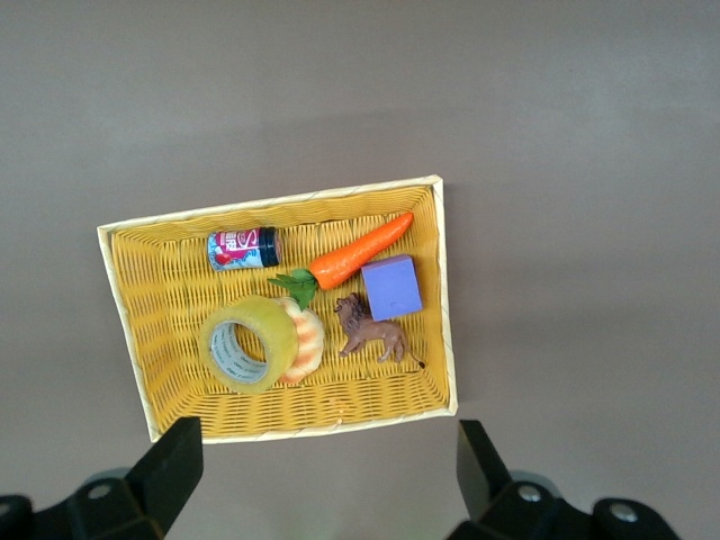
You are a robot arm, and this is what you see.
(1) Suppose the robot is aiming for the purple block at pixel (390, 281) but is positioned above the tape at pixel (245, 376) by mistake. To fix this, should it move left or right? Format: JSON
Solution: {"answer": "right"}
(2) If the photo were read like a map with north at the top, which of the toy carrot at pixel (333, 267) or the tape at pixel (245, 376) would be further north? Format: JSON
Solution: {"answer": "the toy carrot"}
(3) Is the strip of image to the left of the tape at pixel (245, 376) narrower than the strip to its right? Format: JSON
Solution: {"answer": "yes"}
